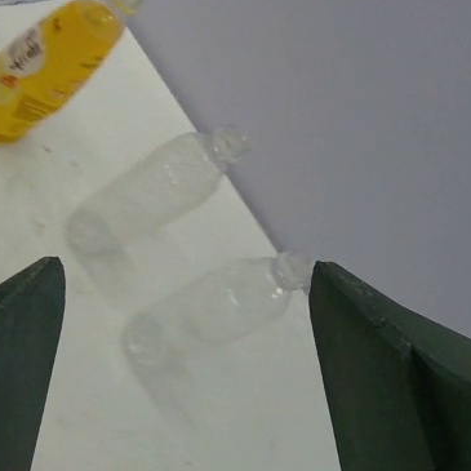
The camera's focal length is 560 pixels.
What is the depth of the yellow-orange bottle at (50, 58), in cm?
47.8
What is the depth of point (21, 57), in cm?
46.9
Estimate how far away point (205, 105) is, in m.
0.819
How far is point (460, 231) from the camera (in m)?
0.714
